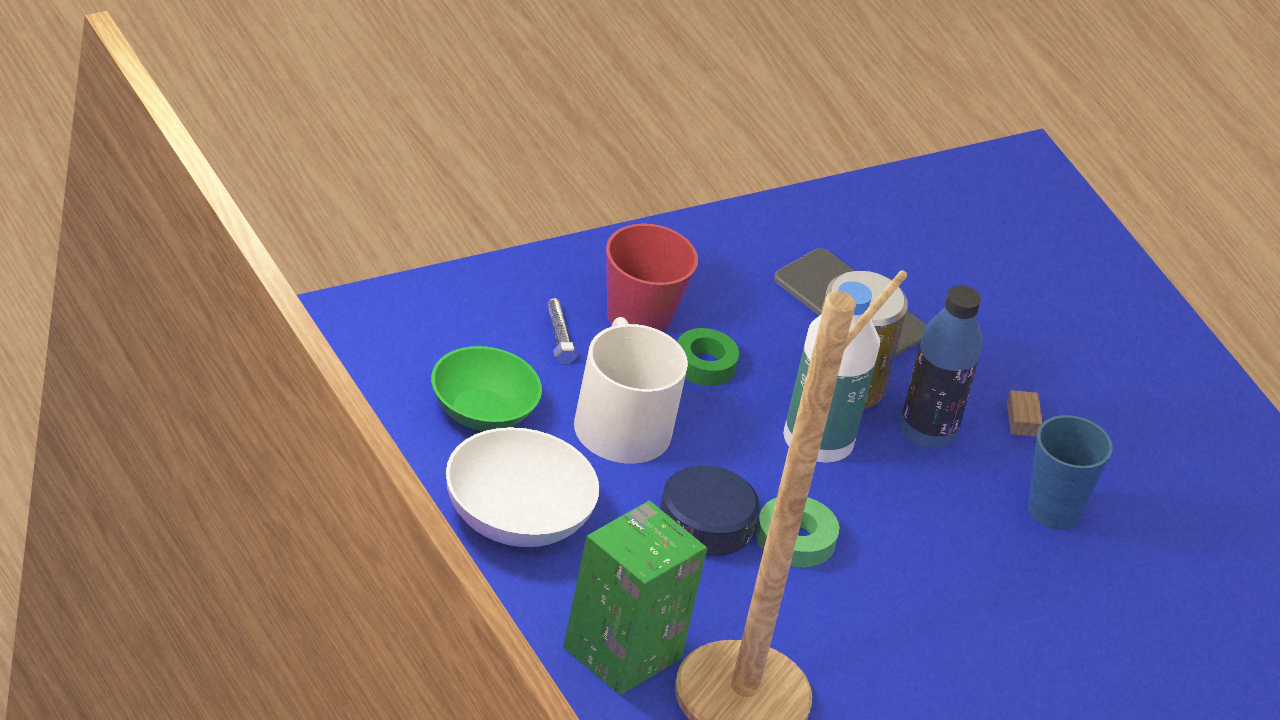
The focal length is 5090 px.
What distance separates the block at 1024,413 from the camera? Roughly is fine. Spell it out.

Four hundred sixty centimetres

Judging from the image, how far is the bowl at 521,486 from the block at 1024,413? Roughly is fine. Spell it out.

Forty-eight centimetres

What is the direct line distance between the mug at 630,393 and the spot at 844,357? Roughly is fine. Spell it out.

Nineteen centimetres

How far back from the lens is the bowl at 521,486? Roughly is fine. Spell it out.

Four hundred forty-five centimetres

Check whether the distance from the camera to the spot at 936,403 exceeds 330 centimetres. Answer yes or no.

Yes

